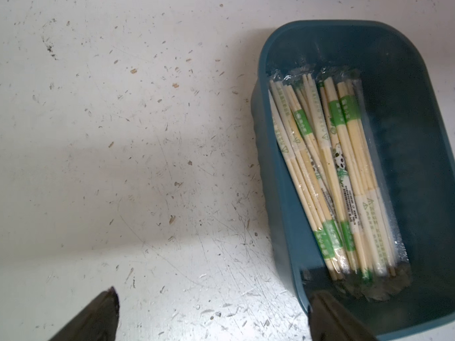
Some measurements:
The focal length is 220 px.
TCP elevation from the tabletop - 4.7 inches
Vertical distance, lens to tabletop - 8.7 inches
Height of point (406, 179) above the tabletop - 1.1 inches
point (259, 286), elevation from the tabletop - 0.0 inches
